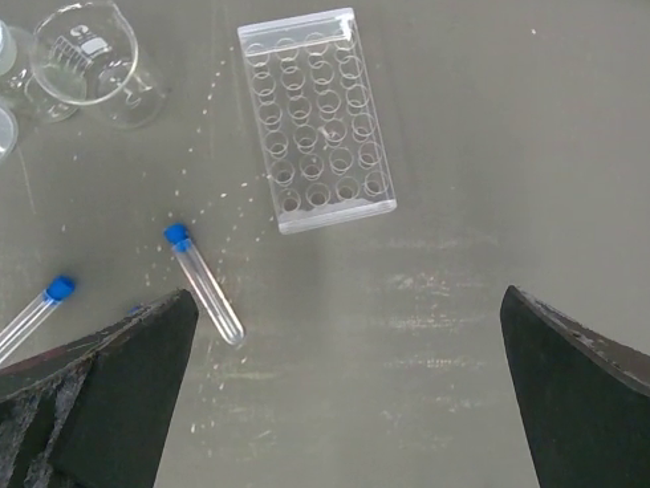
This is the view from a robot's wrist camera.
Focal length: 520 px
1. What's the depth to the surface at (348, 411)? Roughly is fine. Don't use digits.
thirty-six centimetres
2. Work out how far the surface at (218, 134) is from the surface at (346, 308). Roughly is fine. Don't use digits.
fifteen centimetres
3. Estimate the distance between the camera and the surface at (303, 284). Roughly is fine. Don't use digits.
thirty-six centimetres
4. From this vantage point, how far off is the surface at (346, 308)? Roughly is fine. Don't use digits.
thirty-six centimetres
5. what depth is the surface at (93, 452) at
Roughly is fine. Don't use digits.
ten centimetres
